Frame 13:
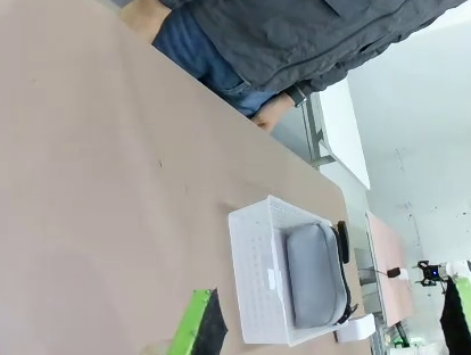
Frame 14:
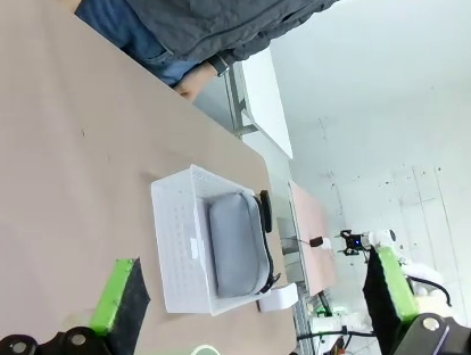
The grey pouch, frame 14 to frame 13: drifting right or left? right
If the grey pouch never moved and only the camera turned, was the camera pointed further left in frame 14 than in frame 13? no
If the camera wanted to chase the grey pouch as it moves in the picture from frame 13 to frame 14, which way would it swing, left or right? left
